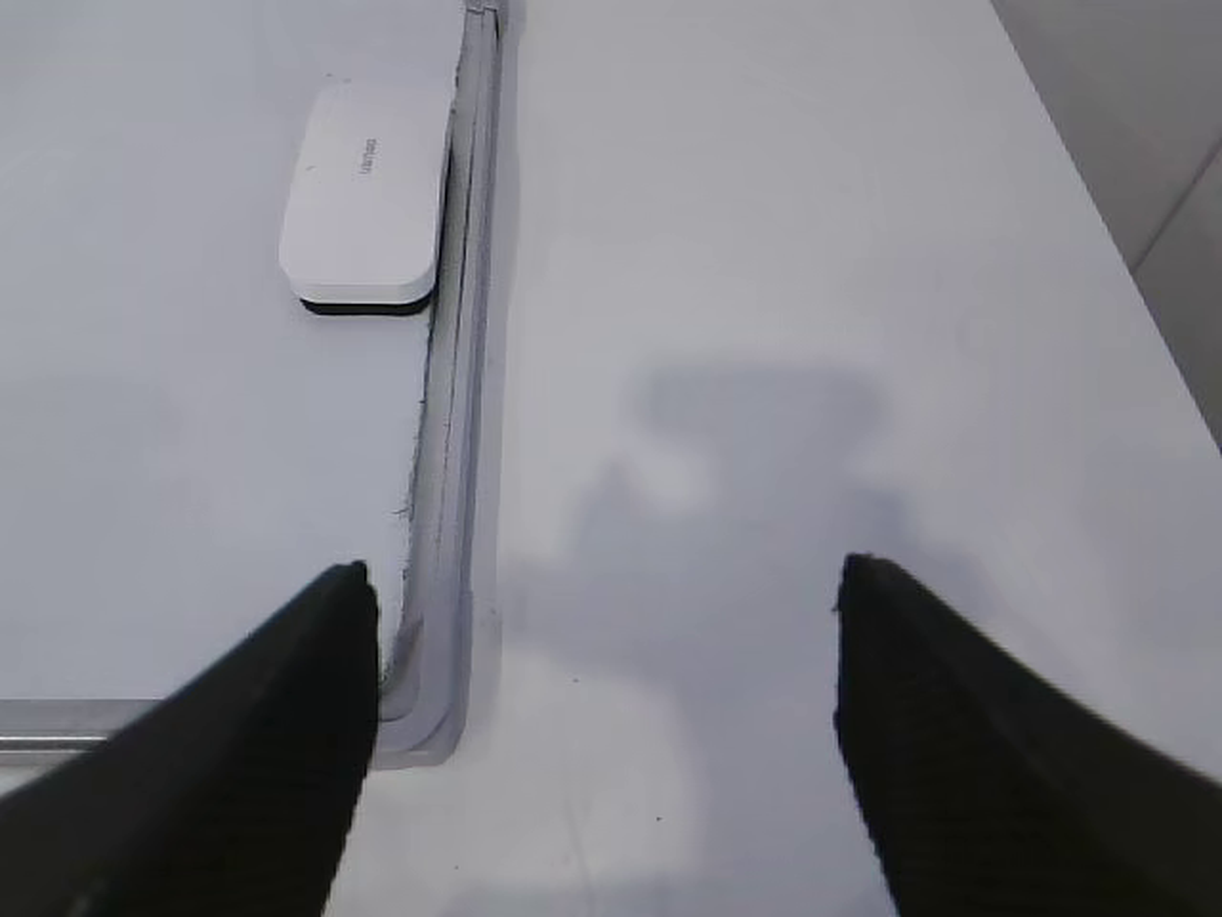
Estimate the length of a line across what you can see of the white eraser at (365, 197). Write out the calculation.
Physical span ~ 6.3 cm
Opposite edges: (291, 190), (441, 205)
Span in pixels = sqrt((441 - 291)**2 + (205 - 190)**2) = 151 px
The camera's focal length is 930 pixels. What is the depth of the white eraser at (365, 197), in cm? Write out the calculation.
Distance = focal length * physical span / span in pixels = 930 * 6.3 / 151 = 38.8 cm
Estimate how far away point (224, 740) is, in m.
0.079
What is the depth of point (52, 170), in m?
0.440
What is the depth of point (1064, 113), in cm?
71.1
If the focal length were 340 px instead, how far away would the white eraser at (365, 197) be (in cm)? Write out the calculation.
Distance = focal length * physical span / span in pixels = 340 * 6.3 / 151 = 14.2 cm
